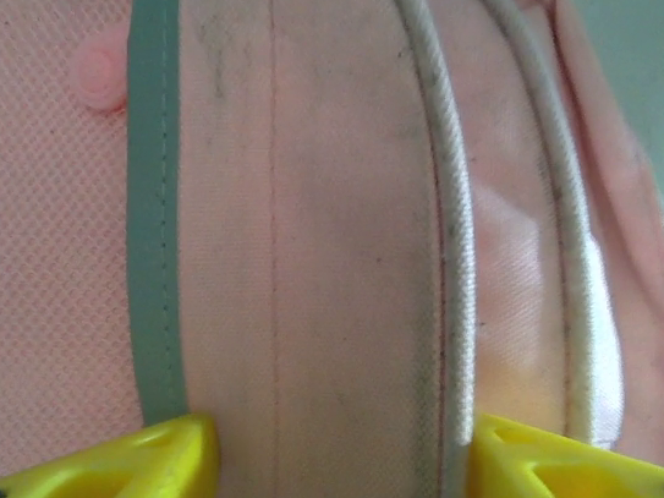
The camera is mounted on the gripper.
For this image, determine the depth of the point at 471,47. Answer: 95 mm
I want to know how far the point at 333,373 is from the camera. Answer: 86 mm
In this picture, how far from the camera is the point at 555,376? Answer: 92 mm
